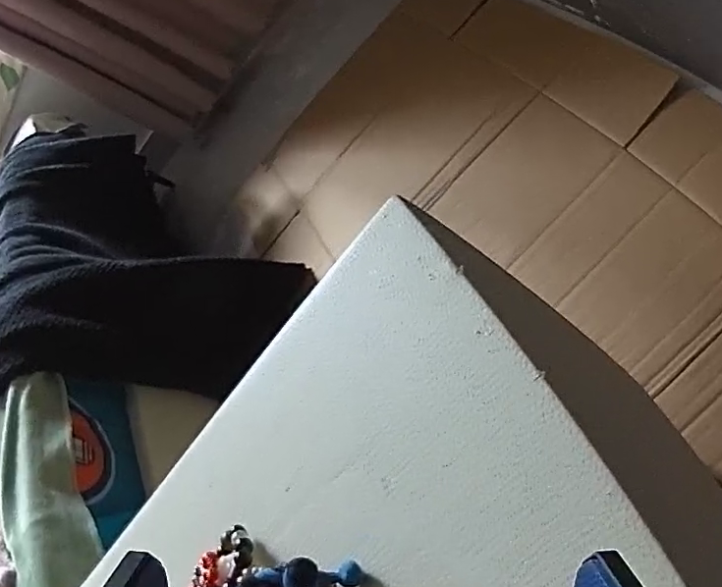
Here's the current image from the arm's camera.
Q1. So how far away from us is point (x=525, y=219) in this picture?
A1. 768 millimeters

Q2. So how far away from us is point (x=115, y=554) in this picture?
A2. 343 millimeters

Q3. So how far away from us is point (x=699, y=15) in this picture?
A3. 522 millimeters

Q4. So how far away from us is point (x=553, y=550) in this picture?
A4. 161 millimeters

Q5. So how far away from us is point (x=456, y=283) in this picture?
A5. 223 millimeters

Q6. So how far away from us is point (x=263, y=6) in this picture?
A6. 1429 millimeters

